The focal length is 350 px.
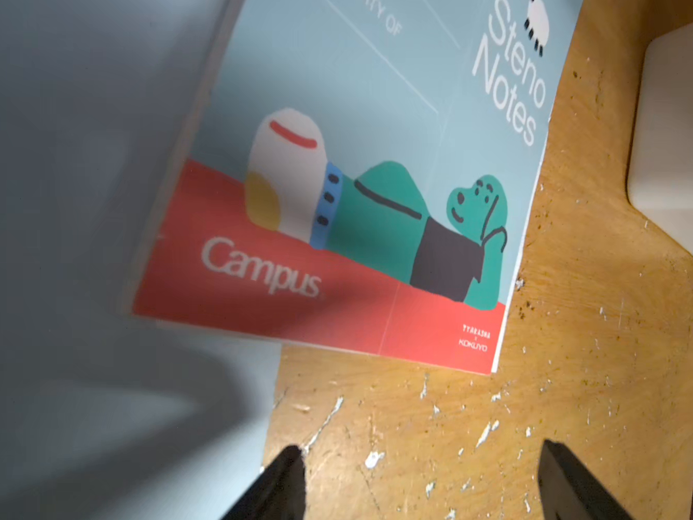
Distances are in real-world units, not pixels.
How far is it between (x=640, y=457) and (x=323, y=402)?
0.399 metres

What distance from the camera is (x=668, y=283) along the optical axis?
330mm

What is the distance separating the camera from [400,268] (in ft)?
0.456

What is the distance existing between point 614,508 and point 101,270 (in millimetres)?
124

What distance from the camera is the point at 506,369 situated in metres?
0.189

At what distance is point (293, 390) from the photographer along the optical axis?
0.125 meters

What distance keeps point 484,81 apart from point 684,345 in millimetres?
480

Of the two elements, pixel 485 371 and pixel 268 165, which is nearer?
pixel 268 165

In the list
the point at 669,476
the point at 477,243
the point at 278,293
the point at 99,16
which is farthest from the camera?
the point at 669,476

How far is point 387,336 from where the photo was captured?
0.140 meters

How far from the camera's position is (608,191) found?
0.241m

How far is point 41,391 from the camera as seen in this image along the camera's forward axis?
9.4 centimetres

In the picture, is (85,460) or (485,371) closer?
(85,460)

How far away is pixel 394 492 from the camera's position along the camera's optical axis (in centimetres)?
15.5

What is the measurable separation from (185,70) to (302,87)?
0.031m

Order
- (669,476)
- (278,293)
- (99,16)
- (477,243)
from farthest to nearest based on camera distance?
(669,476) > (477,243) > (278,293) > (99,16)

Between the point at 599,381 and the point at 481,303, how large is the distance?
186mm

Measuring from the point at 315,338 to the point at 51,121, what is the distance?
0.083 meters

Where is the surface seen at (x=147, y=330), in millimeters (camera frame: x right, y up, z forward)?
(-50, -17, 102)

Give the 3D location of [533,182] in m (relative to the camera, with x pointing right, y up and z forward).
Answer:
(0.109, 0.042, 0.186)

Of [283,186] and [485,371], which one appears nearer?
[283,186]

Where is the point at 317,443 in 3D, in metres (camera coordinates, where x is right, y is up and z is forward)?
(-0.009, -0.063, 0.132)

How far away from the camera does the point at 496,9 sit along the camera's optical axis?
156 millimetres
